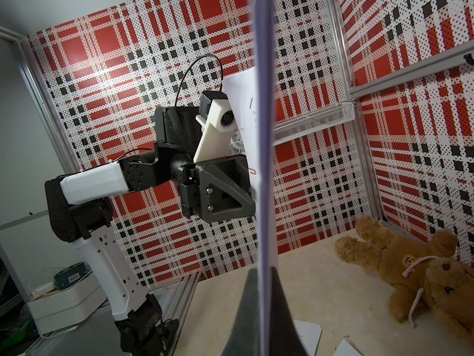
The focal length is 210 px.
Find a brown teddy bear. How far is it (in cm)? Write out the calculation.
Pixel: (415, 265)
Edge pixels: (389, 309), (455, 248)
Span in pixels = sqrt((455 - 389)**2 + (309 - 248)**2) = 90 px
Actual span ~ 19.0 cm
Depth = focal length * actual span / span in pixels = 210 * 19.0 / 90 = 44.3 cm
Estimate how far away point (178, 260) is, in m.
0.827
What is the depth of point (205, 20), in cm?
70.6
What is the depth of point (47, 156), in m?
0.752
